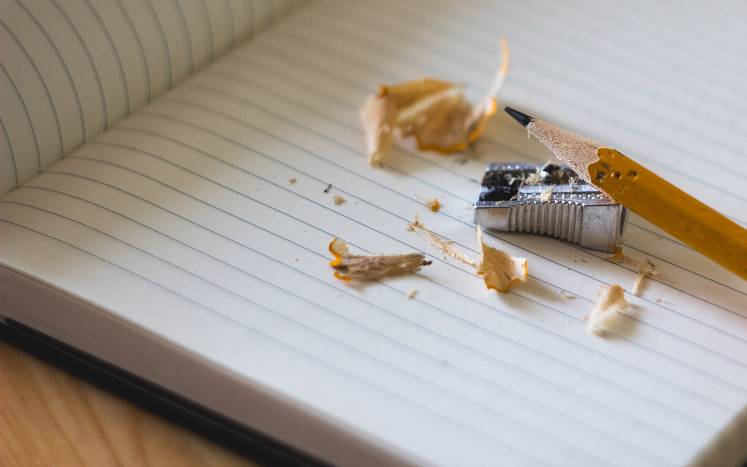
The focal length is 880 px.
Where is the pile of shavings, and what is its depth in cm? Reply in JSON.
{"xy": [428, 113], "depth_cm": 16.8}
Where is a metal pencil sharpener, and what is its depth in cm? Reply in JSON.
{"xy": [548, 207], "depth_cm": 14.1}
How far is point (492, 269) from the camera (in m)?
0.139
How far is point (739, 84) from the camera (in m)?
0.177
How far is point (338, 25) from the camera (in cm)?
18.7
